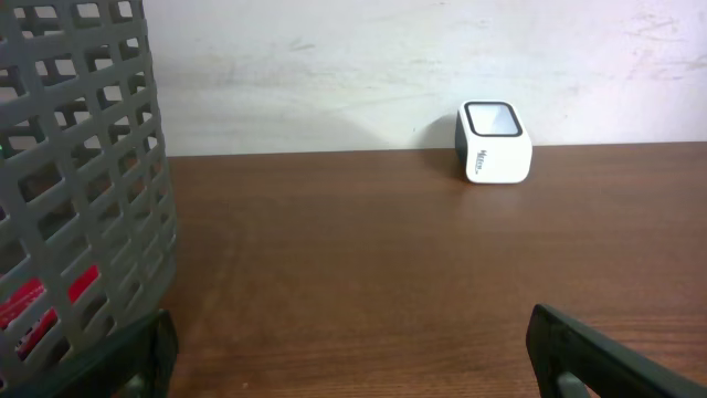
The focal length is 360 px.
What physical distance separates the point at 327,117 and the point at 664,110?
0.594 m

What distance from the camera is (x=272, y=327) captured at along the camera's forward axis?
30.4 centimetres

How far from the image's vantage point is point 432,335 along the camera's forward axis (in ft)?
0.968

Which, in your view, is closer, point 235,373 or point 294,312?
point 235,373

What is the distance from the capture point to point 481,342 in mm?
289

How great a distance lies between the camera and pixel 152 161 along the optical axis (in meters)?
0.280

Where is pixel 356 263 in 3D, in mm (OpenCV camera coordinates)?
(1, 66, 375)

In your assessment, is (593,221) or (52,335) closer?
(52,335)

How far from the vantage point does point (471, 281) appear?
1.151 feet

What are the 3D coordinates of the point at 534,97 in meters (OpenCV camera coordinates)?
(0.305, -0.174, 0.607)

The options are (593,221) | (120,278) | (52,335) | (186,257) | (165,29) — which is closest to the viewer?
(52,335)

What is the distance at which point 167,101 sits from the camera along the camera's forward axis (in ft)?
1.934

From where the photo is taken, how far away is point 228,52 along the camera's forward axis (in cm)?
55.6

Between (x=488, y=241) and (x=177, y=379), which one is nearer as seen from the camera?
(x=177, y=379)

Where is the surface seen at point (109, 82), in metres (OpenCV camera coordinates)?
(-0.150, -0.072, 0.217)

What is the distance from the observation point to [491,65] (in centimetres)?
57.9

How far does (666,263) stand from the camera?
36.9 centimetres

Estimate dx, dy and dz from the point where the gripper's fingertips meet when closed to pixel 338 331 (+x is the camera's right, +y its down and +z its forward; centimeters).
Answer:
(-1.3, 7.6, 20.5)

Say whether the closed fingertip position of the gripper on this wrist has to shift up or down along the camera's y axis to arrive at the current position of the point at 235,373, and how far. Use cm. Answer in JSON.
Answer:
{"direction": "down", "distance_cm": 9.6}

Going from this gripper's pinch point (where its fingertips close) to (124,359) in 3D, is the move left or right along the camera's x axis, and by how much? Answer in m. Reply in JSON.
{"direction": "left", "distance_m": 0.048}

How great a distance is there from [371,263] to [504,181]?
0.261 metres

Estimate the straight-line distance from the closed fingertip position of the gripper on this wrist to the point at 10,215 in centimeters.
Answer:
16.1

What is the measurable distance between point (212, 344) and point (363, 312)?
0.128m

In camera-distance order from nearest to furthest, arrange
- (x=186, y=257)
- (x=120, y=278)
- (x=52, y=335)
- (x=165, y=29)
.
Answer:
(x=52, y=335) → (x=120, y=278) → (x=186, y=257) → (x=165, y=29)

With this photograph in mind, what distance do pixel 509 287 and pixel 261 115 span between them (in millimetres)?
464

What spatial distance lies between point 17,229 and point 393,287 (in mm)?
273

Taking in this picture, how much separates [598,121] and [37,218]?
760mm
